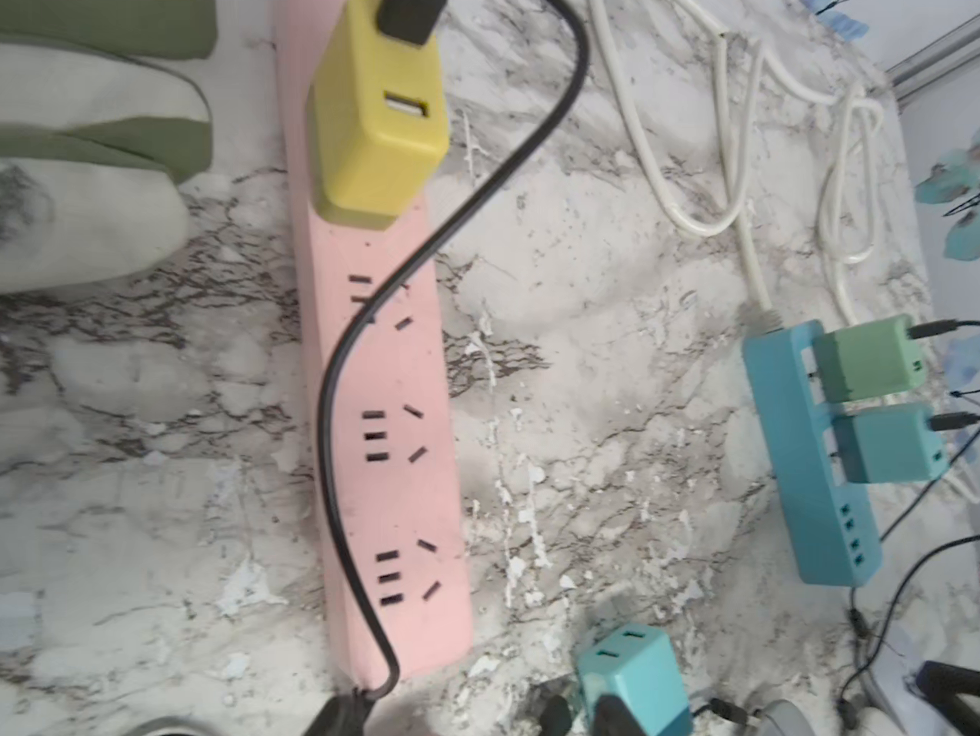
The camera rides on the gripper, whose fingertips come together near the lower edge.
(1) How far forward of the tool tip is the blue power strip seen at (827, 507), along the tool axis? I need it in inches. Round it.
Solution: About 8 inches, forward only.
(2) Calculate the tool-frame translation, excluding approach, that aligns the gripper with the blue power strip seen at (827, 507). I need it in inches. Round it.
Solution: Go 9 inches right and 4 inches down.
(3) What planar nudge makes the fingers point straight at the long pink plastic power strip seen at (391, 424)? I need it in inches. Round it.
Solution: Just 1 inch left and 0 inches up.
